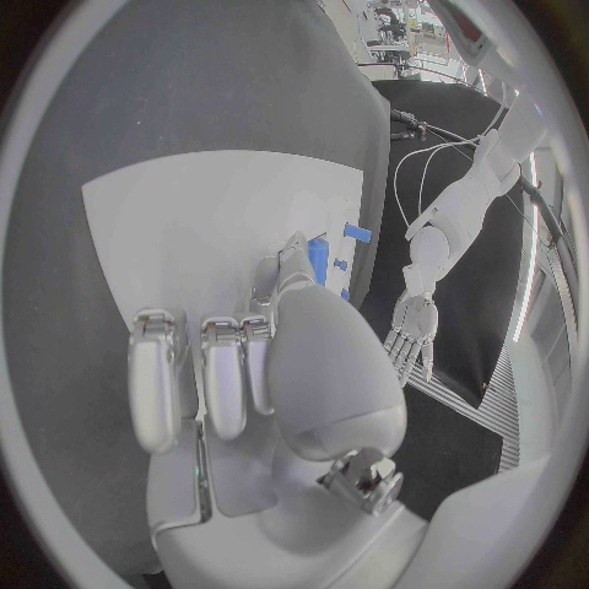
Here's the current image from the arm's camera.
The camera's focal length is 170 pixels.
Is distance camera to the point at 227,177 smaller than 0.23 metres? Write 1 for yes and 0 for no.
1
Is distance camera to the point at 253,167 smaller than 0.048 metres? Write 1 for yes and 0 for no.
0
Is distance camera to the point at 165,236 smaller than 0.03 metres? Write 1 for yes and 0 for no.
0
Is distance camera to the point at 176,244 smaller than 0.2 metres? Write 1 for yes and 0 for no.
1
